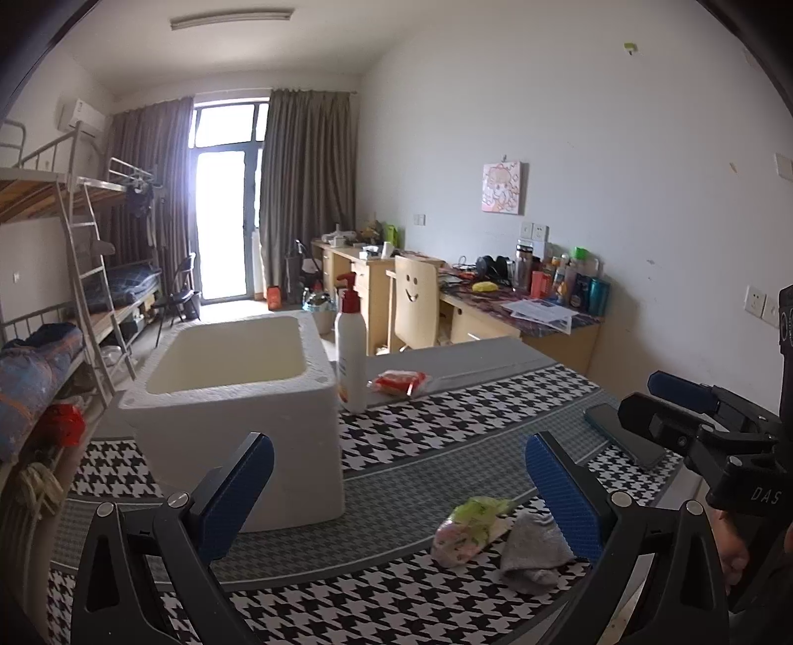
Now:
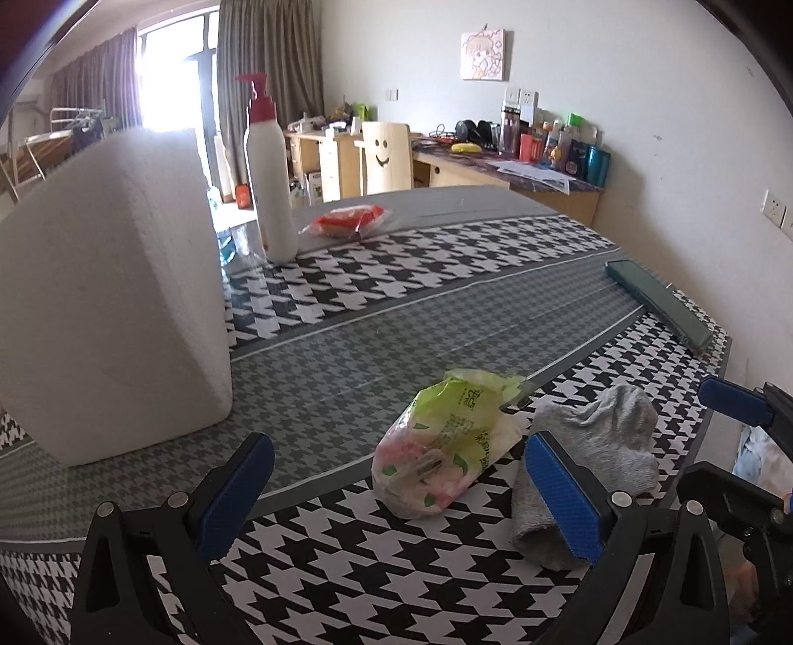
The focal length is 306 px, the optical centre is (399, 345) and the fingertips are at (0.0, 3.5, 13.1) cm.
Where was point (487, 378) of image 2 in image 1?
[490, 500]
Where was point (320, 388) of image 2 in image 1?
[397, 503]
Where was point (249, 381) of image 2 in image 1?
[351, 496]
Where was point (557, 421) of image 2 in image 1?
[529, 522]
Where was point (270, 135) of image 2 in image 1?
[360, 325]
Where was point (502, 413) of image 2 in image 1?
[497, 518]
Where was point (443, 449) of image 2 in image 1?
[467, 533]
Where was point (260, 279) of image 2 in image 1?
[343, 424]
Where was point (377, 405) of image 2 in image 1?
[430, 513]
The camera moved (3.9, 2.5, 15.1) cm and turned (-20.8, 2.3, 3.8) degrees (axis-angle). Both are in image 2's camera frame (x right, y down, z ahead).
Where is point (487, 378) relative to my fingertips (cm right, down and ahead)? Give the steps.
Match in image 1: (490, 500)
Lens distortion: too large to triangulate
Depth ~ 14.4 cm
Right of the camera ~ 4.3 cm
Down from the camera ~ 1.6 cm
From the fingertips = (right, down, depth) - fingertips = (4.3, 1.6, 14.4) - (0.0, 3.5, 13.1) = (4.3, -1.9, 1.3) cm
Between the fingers? no
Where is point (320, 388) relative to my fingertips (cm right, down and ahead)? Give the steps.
Match in image 1: (397, 503)
Lens distortion: small
Corrected for the turn = (397, 503) rotated by (20.8, -2.3, -3.8) degrees = (391, 380)
Shift in x = 391 - 320 = 71 px
Pixels from centre = 391 - 399 = -8 px
Depth = (focal length * move right - pixels from centre * move ahead) / shift = (306 * 3.9 - (-8) * 15.1) / 71 = (1193.4 - (-120.8)) / 71 = 1314.2 / 71 = 18.5 cm
Right of the camera = (x - centre x) * depth / focal length = (320 - 399) * 18.5 / 306 = -4.8 cm
Down from the camera = (y - centre y) * depth / focal length = (388 - 345) * 18.5 / 306 = 2.6 cm
From the fingertips = (right, down, depth) - fingertips = (-4.8, 2.6, 18.5) - (0.0, 3.5, 13.1) = (-4.8, -0.9, 5.4) cm
Between the fingers? no
